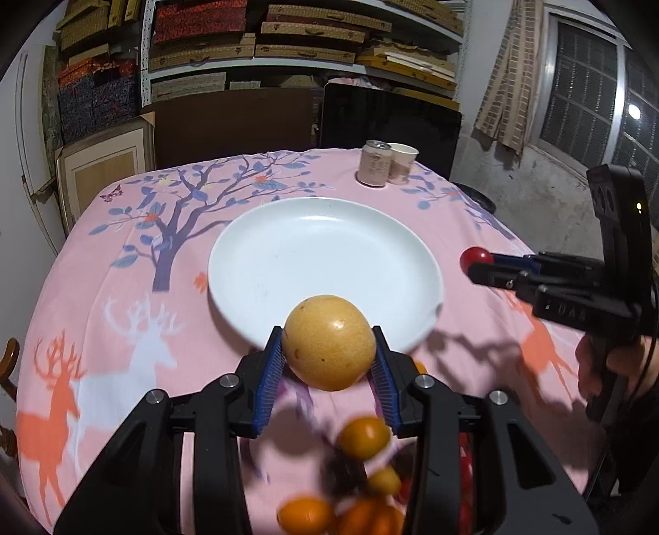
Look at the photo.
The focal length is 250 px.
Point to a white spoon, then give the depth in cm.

I can't find the white spoon in this picture.

Give a pixel on the paper cup, and its distance along the optical axis in cm.

x=402, y=163, 49.8 cm

Locate the drink can with one point.

x=374, y=163

Give the pixel coordinates of a large yellow fruit.

x=328, y=342

Find a red fruit and give the pixel.

x=476, y=258

